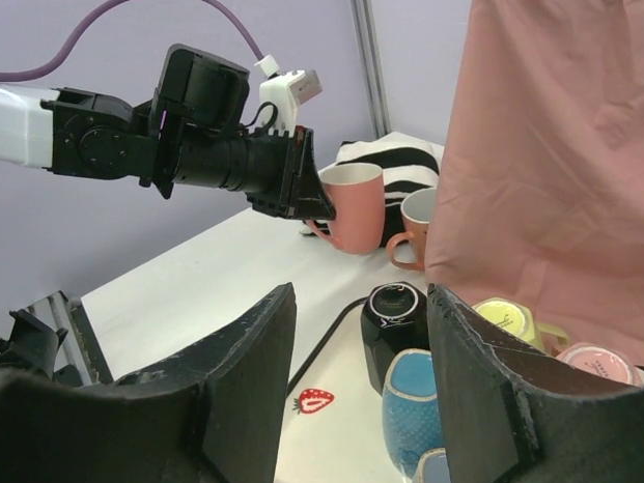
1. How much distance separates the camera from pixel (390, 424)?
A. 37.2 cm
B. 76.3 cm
A.
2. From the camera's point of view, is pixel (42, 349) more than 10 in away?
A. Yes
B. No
A.
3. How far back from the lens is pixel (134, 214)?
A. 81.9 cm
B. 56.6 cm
A.
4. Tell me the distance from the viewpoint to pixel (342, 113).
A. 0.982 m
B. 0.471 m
A.
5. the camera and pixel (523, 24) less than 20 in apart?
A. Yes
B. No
A.
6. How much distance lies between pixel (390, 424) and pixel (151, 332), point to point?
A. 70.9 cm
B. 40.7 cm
B.
